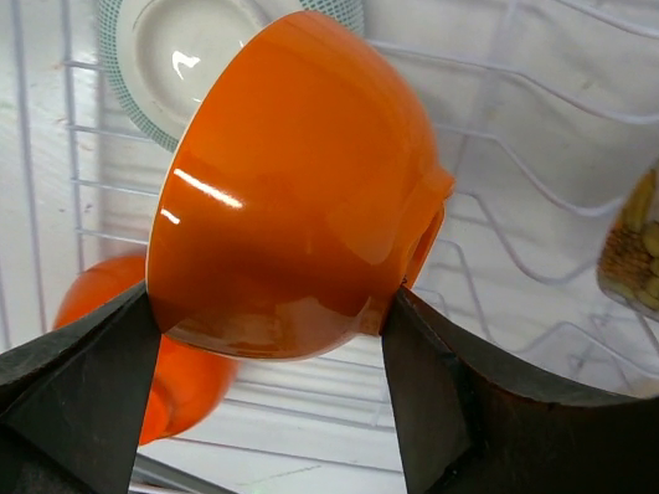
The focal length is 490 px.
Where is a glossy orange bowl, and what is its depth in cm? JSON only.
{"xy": [307, 189], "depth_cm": 11.4}
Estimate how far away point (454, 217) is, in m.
0.27
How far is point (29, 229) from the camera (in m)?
0.29
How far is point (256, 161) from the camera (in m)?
0.11
